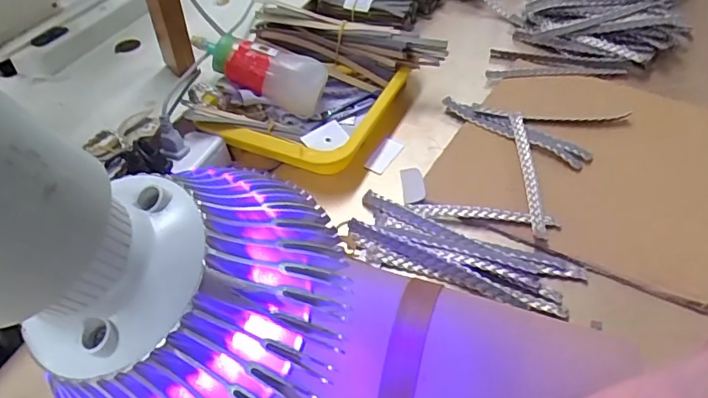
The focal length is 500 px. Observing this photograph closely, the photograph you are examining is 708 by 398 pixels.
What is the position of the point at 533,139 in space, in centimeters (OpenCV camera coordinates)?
(19.4, -6.4, 54.1)

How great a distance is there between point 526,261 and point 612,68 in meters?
0.341

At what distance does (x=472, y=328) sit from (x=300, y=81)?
38.5 centimetres

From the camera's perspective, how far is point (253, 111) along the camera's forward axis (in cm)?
58.3

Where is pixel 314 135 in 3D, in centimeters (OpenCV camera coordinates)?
(-4.4, -7.1, 56.0)

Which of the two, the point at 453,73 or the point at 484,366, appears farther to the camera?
the point at 453,73

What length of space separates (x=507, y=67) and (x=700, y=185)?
10.60 inches

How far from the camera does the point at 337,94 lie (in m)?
0.627

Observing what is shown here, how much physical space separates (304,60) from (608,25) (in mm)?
398

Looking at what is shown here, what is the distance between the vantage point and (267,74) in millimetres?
572

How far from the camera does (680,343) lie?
39.7cm

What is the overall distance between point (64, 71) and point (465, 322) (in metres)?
0.591

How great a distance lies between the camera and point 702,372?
22.1 cm

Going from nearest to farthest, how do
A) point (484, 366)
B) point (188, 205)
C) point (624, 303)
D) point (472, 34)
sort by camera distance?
point (188, 205) < point (484, 366) < point (624, 303) < point (472, 34)

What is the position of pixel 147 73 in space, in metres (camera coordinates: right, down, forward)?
(-0.262, -0.160, 0.636)

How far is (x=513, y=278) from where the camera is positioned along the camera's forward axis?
428 mm

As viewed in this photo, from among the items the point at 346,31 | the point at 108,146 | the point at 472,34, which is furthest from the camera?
the point at 472,34

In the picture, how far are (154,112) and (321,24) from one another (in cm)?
22.4

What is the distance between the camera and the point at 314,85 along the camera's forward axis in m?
0.588

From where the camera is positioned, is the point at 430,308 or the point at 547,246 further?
the point at 547,246

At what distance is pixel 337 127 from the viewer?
0.577 m

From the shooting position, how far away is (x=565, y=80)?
62.9 cm

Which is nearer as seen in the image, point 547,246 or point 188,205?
point 188,205
